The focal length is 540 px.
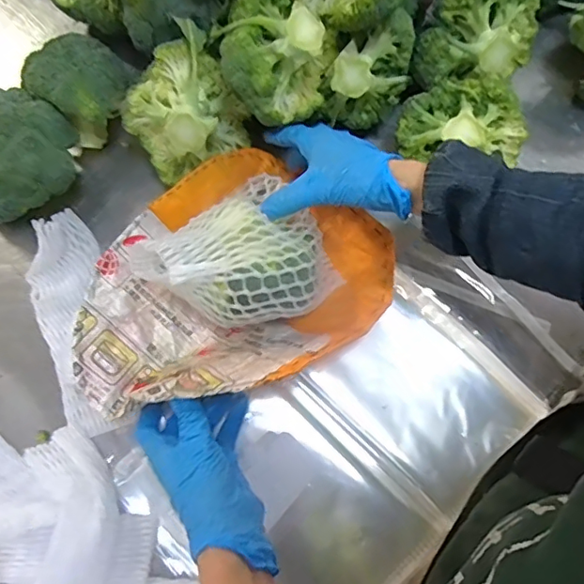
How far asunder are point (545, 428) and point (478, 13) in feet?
1.304

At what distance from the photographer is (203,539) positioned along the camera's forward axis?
0.372 metres

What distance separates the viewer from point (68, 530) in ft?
1.427

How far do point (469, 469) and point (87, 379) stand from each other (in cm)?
36.5

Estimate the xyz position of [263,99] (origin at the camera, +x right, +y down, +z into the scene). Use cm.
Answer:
(-2.6, -17.6, 49.0)

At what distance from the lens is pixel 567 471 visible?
420 millimetres

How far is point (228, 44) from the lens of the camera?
488 millimetres

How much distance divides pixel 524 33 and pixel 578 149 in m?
0.141

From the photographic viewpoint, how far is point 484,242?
15.98 inches

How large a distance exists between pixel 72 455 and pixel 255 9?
0.433 meters

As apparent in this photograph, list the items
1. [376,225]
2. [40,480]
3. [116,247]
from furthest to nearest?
[376,225] > [116,247] > [40,480]

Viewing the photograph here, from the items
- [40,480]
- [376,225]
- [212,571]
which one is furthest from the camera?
[376,225]

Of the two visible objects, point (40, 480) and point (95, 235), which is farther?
point (95, 235)

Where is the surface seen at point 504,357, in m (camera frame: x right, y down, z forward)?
(0.214, 0.066, 0.540)

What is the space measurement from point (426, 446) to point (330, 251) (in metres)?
0.216

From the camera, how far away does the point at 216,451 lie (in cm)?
40.8

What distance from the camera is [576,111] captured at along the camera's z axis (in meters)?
0.619

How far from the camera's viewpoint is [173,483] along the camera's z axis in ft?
1.325

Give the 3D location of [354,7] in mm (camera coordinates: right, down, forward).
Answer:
(54, -248, 467)

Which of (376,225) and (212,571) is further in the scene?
(376,225)

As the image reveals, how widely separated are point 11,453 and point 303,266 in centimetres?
31.2

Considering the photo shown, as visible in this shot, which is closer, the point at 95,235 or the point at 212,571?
the point at 212,571

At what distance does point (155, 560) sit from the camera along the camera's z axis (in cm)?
49.0
